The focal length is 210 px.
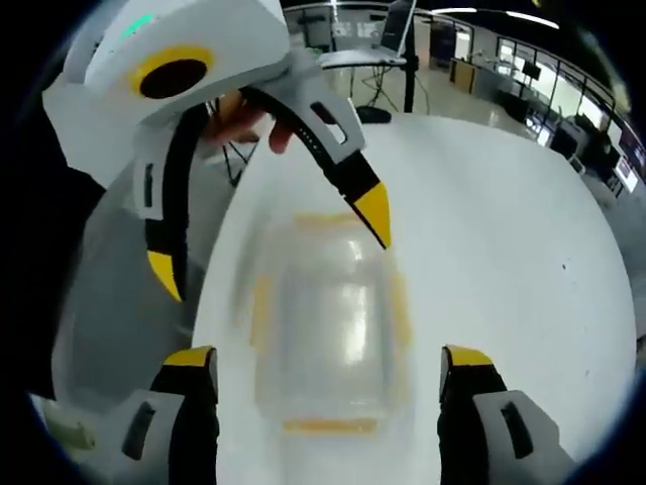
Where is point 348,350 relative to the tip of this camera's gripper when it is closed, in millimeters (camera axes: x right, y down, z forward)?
(12, 47, 70)

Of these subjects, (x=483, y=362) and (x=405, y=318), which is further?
(x=405, y=318)

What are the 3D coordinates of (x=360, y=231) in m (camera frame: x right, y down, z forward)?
(0.045, -0.021, 0.274)

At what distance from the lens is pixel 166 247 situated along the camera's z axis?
0.109 metres

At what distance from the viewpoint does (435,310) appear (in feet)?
0.680

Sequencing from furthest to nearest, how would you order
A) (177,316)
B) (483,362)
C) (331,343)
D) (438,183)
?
(438,183) → (177,316) → (331,343) → (483,362)

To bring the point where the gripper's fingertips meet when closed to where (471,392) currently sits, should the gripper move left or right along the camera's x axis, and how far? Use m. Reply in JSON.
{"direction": "right", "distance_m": 0.044}

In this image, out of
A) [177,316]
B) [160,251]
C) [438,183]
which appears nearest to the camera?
[160,251]

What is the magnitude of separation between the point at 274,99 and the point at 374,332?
21.3 cm

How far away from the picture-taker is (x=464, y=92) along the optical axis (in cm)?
274.3

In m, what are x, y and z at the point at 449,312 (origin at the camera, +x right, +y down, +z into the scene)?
(0.139, 0.072, 0.203)

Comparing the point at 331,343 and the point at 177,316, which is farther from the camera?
the point at 177,316

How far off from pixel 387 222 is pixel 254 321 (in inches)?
7.10

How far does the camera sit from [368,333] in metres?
0.204

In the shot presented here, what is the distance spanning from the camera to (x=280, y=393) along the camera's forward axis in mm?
178

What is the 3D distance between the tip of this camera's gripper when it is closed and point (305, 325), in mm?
98

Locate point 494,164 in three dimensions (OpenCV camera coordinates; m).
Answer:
(0.379, -0.189, 0.343)

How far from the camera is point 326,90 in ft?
0.276

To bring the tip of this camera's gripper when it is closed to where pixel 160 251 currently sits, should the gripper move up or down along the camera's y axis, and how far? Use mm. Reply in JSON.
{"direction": "up", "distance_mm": 53}

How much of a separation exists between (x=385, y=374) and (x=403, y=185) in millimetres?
271

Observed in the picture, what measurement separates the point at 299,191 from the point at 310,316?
0.647 feet

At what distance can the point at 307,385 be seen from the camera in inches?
7.13

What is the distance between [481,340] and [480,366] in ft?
0.535

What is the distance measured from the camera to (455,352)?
84 mm

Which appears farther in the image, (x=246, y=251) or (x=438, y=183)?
(x=438, y=183)

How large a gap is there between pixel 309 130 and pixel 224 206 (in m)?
0.322

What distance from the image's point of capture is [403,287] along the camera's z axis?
22.7cm
